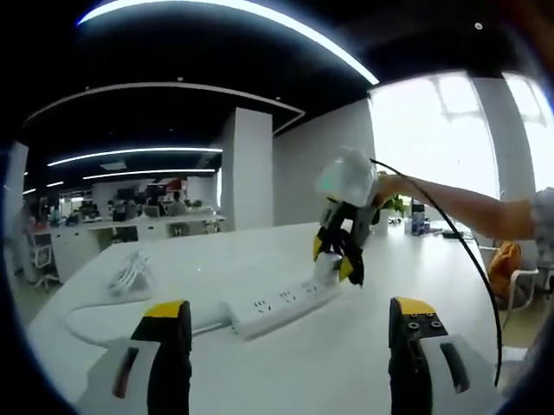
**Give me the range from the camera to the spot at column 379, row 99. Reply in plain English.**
The estimated depth of the spot at column 379, row 99 from the camera is 1.95 m.

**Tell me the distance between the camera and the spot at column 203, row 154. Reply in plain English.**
The camera sees the spot at column 203, row 154 at a depth of 4.62 m.

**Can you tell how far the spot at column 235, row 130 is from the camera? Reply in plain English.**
The range from the camera to the spot at column 235, row 130 is 2.68 m.

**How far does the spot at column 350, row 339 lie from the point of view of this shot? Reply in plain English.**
The estimated depth of the spot at column 350, row 339 from the camera is 0.18 m.

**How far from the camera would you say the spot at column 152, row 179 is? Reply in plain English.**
The depth of the spot at column 152, row 179 is 3.85 m.

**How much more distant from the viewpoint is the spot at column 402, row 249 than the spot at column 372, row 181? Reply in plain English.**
The spot at column 402, row 249 is farther from the camera than the spot at column 372, row 181 by 0.30 m.

